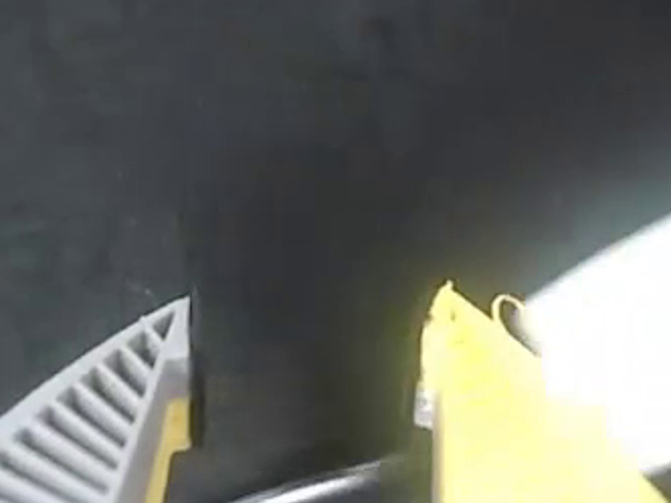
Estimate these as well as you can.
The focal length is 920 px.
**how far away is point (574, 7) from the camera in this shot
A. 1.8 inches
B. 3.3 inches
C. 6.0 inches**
C

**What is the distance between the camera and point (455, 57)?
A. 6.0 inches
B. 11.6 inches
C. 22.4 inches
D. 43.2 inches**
A

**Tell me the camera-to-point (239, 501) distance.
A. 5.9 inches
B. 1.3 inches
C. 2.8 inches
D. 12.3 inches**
A

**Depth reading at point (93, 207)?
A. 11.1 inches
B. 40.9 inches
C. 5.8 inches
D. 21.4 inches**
C

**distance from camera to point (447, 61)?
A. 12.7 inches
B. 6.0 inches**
B

